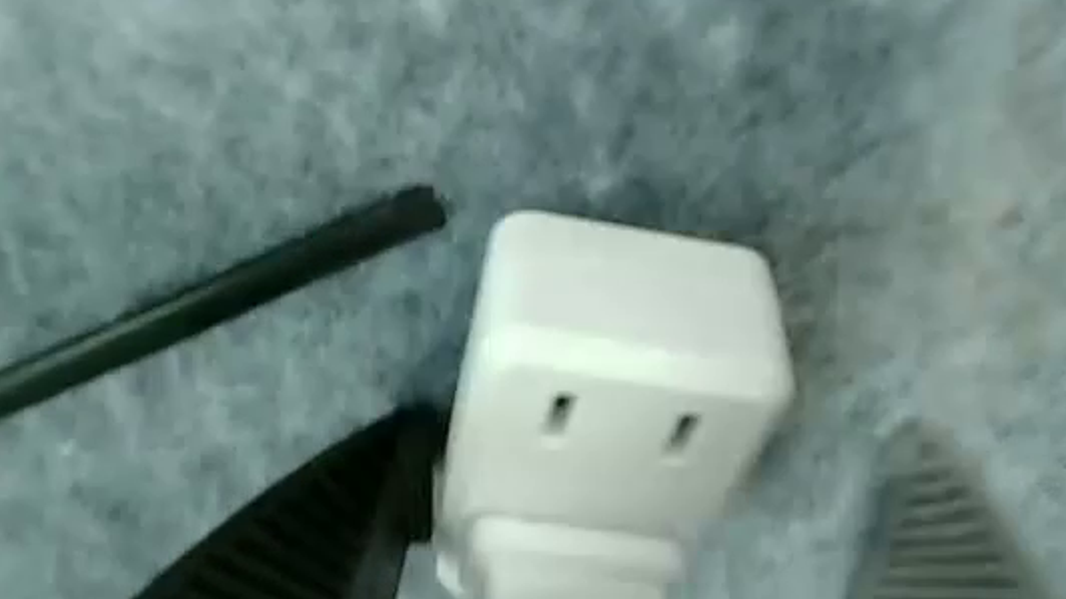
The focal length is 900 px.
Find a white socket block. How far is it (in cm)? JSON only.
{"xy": [626, 375], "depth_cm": 8.0}
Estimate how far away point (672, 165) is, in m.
0.098
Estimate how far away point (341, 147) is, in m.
0.093
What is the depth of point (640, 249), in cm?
8.9
